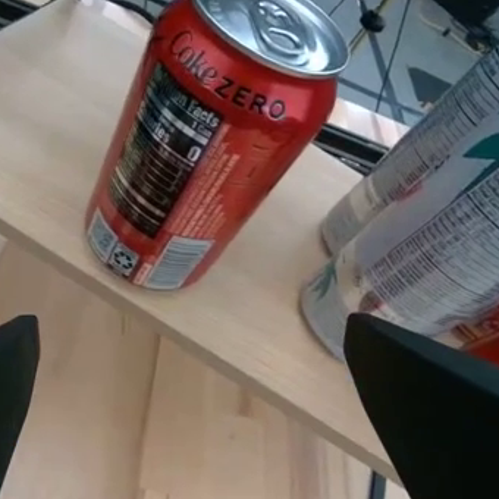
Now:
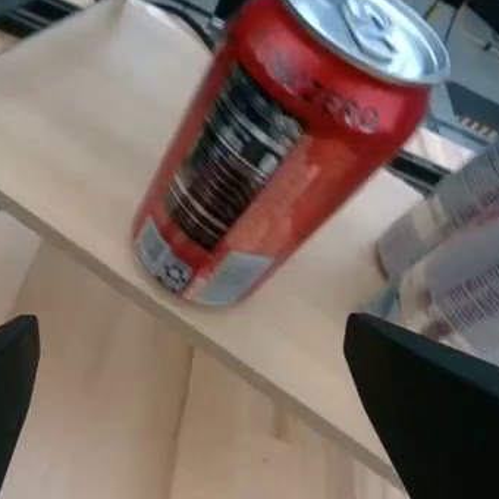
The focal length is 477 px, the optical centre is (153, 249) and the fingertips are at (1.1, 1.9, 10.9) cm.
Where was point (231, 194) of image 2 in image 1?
[165, 183]
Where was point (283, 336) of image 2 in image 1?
[236, 317]
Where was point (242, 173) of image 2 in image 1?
[173, 164]
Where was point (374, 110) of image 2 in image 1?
[282, 102]
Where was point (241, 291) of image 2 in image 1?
[187, 274]
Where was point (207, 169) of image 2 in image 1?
[142, 161]
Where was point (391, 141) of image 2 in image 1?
[305, 129]
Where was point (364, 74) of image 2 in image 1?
[269, 69]
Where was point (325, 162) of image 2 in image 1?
[243, 150]
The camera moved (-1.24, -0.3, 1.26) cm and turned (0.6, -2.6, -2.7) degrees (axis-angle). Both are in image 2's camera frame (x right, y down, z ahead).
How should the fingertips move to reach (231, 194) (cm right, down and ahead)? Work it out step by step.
In image 1: (165, 183)
Lens distortion: small
With the camera's turn undone = (165, 183) rotated by (-0.6, 2.6, 2.7) degrees = (190, 189)
Parallax in x = 190 - 231 = -41 px
Pixels from centre = 190 - 153 = 37 px
Depth = (focal length * move right - pixels from centre * move ahead) / parallax = (477 * (-1.24) - 37 * 1.26) / (-41) = (-591.48 - 46.62) / (-41) = -638.1 / (-41) = 15.6 cm
Right of the camera = (x - centre x) * depth / focal length = (231 - 153) * 15.6 / 477 = 2.6 cm
Down from the camera = (y - centre y) * depth / focal length = (194 - 249) * 15.6 / 477 = -1.8 cm
Offset = (right, down, depth) - fingertips = (2.6, -1.8, 15.6) - (1.1, 1.9, 10.9) = (1.5, -3.7, 4.7) cm
Would closing now pinch that exact spot? no
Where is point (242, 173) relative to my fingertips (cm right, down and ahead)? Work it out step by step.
In image 1: (173, 164)
Lens distortion: small
With the camera's turn undone = (173, 164) rotated by (-0.6, 2.6, 2.7) degrees = (199, 170)
Parallax in x = 199 - 242 = -43 px
Pixels from centre = 199 - 153 = 46 px
Depth = (focal length * move right - pixels from centre * move ahead) / parallax = (477 * (-1.24) - 46 * 1.26) / (-43) = (-591.48 - 57.96) / (-43) = -649.44 / (-43) = 15.1 cm
Right of the camera = (x - centre x) * depth / focal length = (242 - 153) * 15.1 / 477 = 2.8 cm
Down from the camera = (y - centre y) * depth / focal length = (173 - 249) * 15.1 / 477 = -2.4 cm
Offset = (right, down, depth) - fingertips = (2.8, -2.4, 15.1) - (1.1, 1.9, 10.9) = (1.7, -4.3, 4.2) cm
Would closing now pinch that exact spot? no
